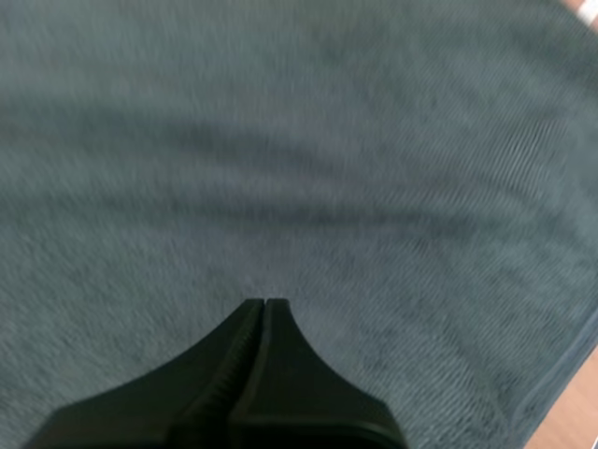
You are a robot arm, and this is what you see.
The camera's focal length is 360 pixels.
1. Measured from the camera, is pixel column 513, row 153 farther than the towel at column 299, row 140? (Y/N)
Y
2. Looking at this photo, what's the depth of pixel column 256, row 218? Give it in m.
0.158 metres
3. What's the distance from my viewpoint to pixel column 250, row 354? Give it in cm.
9.3 centimetres
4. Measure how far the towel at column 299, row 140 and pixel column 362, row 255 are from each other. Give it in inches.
2.4 inches
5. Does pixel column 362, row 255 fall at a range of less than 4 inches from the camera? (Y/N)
N
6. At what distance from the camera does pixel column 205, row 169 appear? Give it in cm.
15.5 centimetres
